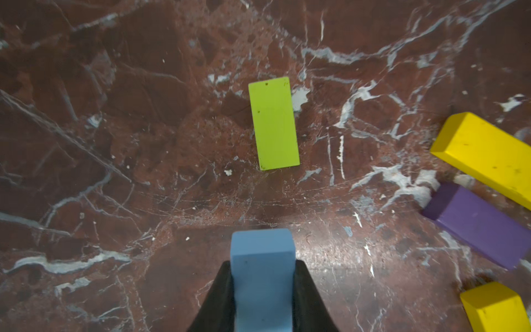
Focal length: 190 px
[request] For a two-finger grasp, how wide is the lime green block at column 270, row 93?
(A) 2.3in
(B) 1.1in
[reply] B
